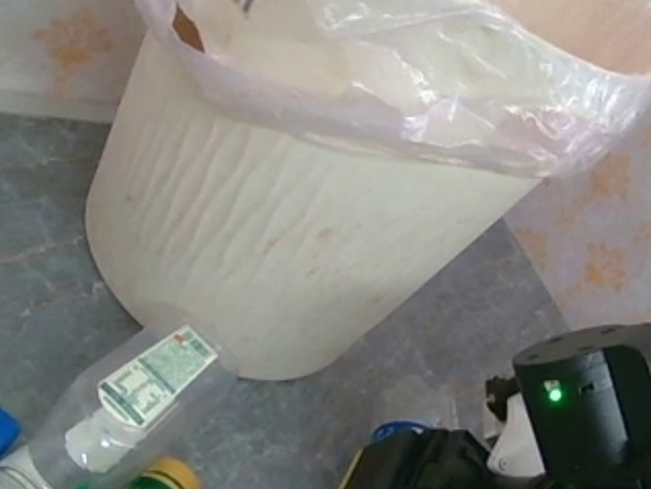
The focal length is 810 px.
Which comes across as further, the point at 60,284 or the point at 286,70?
the point at 60,284

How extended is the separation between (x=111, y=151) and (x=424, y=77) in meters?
0.246

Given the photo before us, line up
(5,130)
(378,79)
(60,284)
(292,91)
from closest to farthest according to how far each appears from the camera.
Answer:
(378,79) → (292,91) → (60,284) → (5,130)

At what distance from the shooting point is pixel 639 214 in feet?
2.660

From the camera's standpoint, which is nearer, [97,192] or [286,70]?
[286,70]

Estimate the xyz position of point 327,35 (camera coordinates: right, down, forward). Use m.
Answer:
(0.001, -0.081, 0.325)

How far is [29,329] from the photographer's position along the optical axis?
47.8 centimetres

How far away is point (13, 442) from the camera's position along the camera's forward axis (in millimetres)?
417

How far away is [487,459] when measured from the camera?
0.439 meters

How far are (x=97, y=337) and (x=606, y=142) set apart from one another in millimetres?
314

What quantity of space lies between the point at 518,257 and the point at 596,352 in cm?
48.5

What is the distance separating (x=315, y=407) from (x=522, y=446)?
165mm

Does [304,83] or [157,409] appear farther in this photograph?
[157,409]

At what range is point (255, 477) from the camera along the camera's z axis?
49.0 centimetres

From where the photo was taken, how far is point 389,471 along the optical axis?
0.440 meters

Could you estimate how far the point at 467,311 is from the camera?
28.33 inches

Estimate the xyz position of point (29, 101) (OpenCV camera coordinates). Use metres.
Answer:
(-0.216, -0.103, 0.605)

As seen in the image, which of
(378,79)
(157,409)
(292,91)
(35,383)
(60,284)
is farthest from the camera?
(60,284)

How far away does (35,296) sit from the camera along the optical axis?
495mm

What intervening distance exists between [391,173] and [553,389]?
0.126m

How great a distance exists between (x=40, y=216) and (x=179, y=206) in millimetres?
135

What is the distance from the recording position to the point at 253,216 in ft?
1.412

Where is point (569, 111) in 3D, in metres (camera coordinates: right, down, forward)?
(0.107, -0.058, 0.358)
